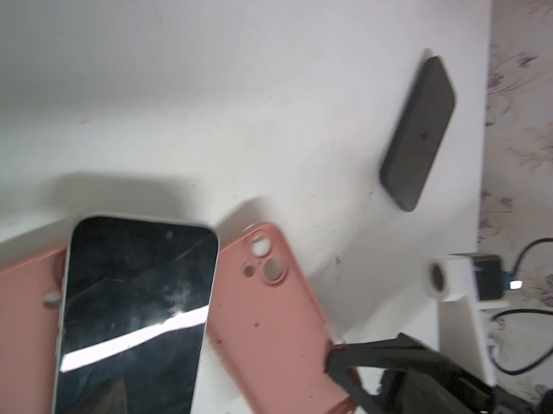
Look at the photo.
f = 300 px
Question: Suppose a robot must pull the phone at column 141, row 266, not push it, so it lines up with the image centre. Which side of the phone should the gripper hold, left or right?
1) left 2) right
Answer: 2

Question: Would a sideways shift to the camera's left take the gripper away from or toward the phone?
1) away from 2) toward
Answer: 2

